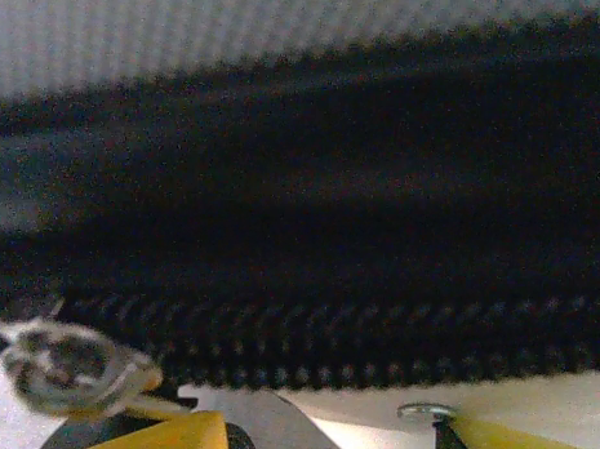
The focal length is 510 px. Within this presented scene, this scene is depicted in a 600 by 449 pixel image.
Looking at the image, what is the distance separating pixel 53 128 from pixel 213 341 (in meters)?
0.031

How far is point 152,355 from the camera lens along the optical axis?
0.066 meters

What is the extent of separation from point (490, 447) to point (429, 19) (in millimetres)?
60

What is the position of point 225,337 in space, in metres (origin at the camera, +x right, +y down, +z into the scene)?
(-0.009, 0.014, 0.063)

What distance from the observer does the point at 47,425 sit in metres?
0.187

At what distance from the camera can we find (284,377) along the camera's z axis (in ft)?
0.205

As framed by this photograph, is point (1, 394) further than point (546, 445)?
Yes

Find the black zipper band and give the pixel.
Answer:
(370, 324)

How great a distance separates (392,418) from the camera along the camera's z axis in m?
0.093

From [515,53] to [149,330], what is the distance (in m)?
0.052

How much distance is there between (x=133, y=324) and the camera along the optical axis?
0.212ft

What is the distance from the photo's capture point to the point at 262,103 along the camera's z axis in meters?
0.054

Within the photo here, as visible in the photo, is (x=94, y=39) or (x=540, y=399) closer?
(x=94, y=39)

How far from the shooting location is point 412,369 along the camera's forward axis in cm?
5.9

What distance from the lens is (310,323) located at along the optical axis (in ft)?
0.200

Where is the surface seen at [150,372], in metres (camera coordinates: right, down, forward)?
(-0.020, 0.019, 0.067)

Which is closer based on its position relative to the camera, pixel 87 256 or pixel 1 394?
pixel 87 256

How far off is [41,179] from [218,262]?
23mm
